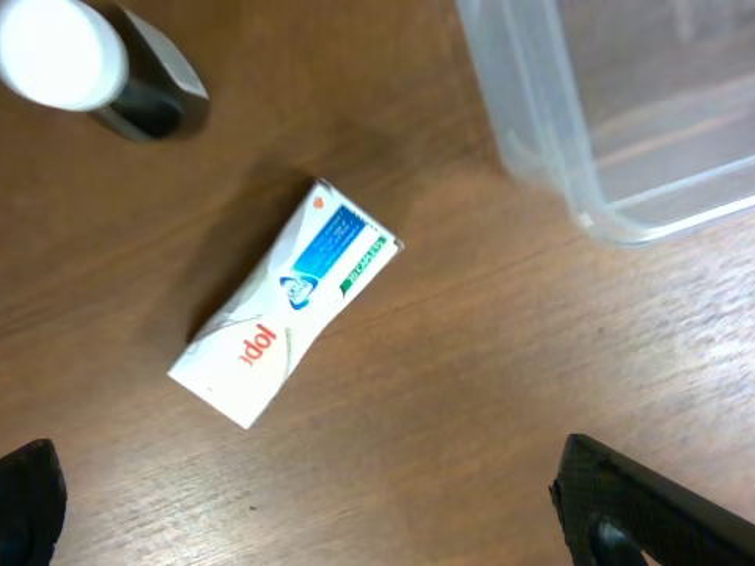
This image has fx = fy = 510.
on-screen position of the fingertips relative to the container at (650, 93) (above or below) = Below.
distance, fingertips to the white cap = 129 mm.
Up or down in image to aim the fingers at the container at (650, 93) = Up.
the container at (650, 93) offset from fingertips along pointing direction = 185 mm.
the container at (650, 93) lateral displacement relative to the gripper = 160 mm to the right.
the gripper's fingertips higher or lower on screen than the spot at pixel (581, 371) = Lower.
